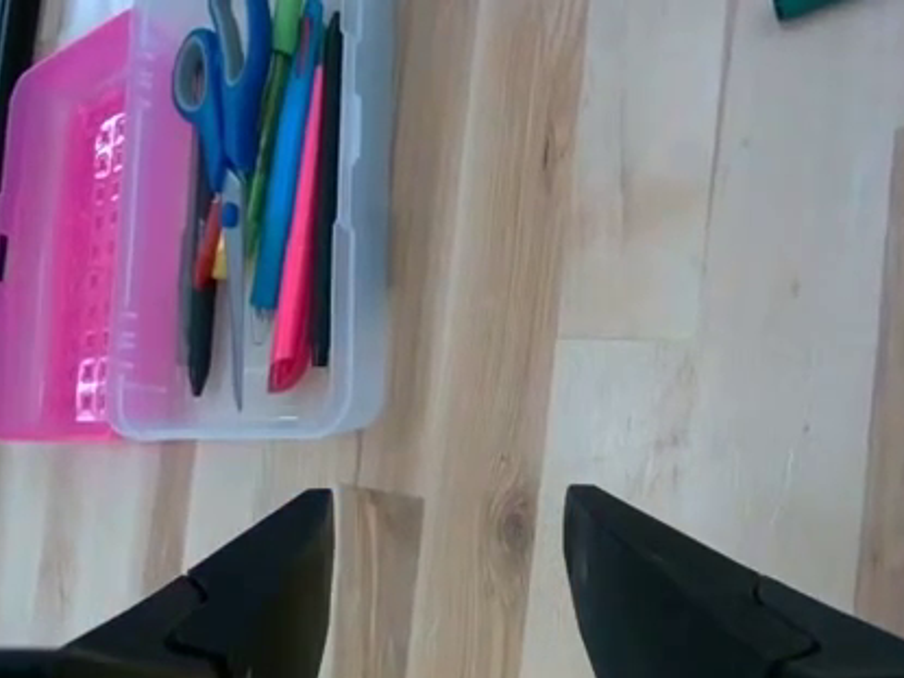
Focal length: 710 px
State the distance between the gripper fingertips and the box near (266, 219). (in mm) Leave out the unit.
211
